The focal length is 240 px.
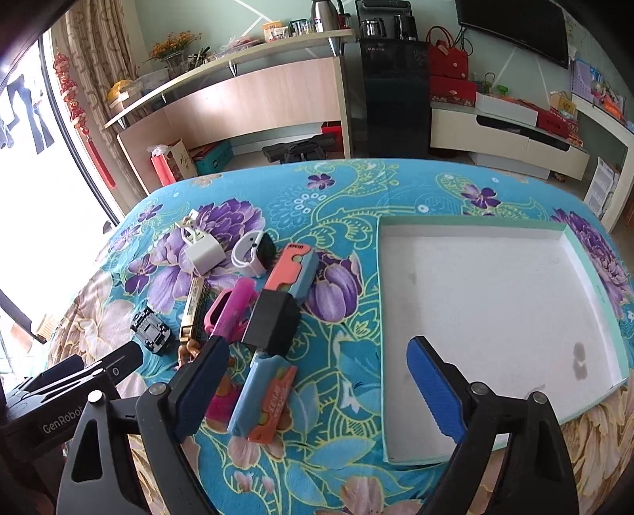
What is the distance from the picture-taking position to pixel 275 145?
125.0cm

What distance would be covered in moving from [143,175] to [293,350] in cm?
151.6

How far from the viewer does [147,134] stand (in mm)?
1058

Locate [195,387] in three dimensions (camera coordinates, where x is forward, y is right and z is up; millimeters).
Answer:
(74, -44, -42)

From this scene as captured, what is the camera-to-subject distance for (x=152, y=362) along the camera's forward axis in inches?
8.09

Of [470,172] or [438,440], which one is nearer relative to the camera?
[438,440]

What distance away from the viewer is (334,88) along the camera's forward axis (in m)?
1.031

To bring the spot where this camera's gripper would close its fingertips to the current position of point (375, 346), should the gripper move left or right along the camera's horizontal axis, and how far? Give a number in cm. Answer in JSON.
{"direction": "right", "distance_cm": 4.9}

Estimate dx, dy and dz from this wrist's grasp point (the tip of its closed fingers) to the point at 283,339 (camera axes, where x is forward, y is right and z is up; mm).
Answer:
(63, -28, -18)

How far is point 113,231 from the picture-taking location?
1.335 feet

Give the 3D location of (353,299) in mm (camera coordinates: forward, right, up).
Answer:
(227, 35, -25)

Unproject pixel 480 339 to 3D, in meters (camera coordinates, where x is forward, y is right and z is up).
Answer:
(0.171, 0.144, -0.059)

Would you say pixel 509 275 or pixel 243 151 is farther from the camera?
pixel 243 151

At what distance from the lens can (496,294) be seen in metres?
0.194

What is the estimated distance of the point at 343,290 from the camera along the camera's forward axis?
236 millimetres

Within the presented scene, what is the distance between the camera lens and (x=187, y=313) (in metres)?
0.220

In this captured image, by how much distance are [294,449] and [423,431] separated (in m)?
0.097

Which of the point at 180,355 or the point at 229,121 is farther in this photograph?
the point at 229,121

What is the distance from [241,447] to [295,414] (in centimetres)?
5.4

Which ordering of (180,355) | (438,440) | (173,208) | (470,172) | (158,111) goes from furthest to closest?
1. (158,111)
2. (173,208)
3. (470,172)
4. (180,355)
5. (438,440)

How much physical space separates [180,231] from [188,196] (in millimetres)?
116

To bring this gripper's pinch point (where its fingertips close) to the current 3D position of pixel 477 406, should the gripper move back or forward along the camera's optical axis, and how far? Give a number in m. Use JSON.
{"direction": "back", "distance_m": 0.072}

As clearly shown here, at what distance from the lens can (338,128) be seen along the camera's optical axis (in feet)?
4.046

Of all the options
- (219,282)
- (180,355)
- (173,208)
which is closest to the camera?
(180,355)

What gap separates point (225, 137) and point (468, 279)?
5.343 ft

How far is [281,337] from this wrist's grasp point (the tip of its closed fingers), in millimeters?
68

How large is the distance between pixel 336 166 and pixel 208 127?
1405mm
